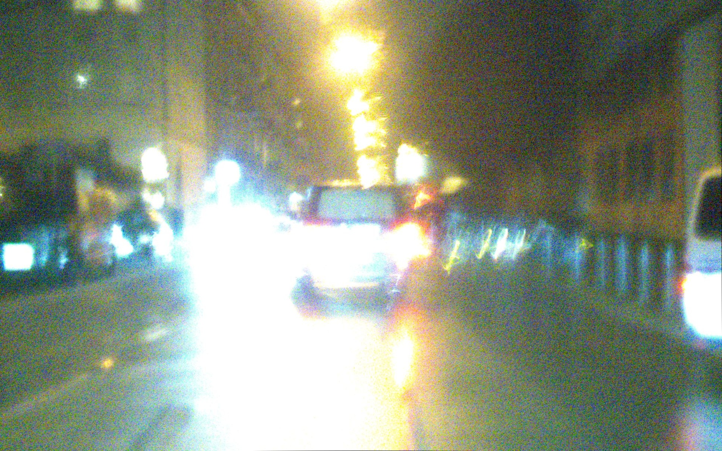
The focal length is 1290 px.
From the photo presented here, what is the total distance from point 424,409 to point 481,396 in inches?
21.7

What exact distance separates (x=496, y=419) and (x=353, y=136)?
89.1ft

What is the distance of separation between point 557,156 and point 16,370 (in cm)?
4253

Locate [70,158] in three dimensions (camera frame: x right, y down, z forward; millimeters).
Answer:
(-8808, -1899, 39418)

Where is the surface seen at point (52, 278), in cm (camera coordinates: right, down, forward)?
(-574, 108, 2412)

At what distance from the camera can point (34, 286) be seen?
79.1ft

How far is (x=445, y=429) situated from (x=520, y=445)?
0.62 metres

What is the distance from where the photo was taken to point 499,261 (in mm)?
33667

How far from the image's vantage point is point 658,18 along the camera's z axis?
1959 inches

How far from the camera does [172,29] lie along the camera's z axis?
52870 millimetres

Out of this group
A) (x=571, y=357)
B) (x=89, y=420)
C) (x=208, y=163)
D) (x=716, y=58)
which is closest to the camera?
(x=89, y=420)

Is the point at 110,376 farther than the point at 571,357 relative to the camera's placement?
No

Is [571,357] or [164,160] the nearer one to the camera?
[571,357]

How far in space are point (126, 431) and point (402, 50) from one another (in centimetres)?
2828

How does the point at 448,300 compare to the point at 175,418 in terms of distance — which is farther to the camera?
the point at 448,300

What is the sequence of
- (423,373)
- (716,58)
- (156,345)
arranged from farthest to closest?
1. (716,58)
2. (156,345)
3. (423,373)

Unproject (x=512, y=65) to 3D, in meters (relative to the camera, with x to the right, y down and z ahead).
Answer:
(5.42, -5.45, 45.35)

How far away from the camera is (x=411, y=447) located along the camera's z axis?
7993mm

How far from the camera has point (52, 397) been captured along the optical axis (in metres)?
10.3

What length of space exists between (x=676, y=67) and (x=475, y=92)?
547 inches

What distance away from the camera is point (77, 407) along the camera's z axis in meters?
9.80

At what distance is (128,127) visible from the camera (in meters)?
50.4

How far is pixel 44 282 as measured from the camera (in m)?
24.2
